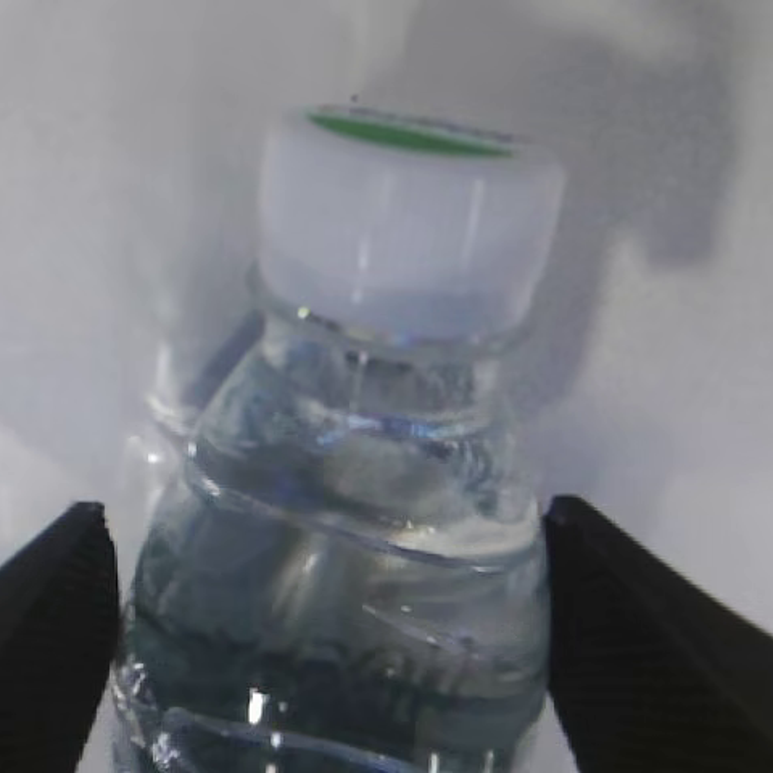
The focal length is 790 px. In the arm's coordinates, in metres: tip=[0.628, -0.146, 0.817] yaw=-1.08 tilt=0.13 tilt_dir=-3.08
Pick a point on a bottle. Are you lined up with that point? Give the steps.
Bottle: at (335, 611)
Spot straight below the gripper: (319, 521)
Error right in the image ≈ 0.003 m
Error up in the image ≈ 0.008 m (measured in the arm's xy plane; from this camera angle, the point appears below the landing spot)
Image right, in the arm's axes = (cos(yaw), sin(yaw)) = (cos(-1.08), sin(-1.08)) = (0.471, -0.882)
Image up, in the arm's axes = (-sin(yaw), cos(yaw)) = (0.882, 0.471)
Move = error right × image right + error up × image up = 0.003 × (0.471, -0.882) + 0.008 × (0.882, 0.471) = (0.008, 0.001) m
Goal = tip + move = (0.628, -0.146) + (0.008, 0.001) = (0.636, -0.145) m
Length of the move = √(0.008² + 0.001²) = 0.008 m
Lined up (within 0.02 m)? 0.008 < 0.02, so yes
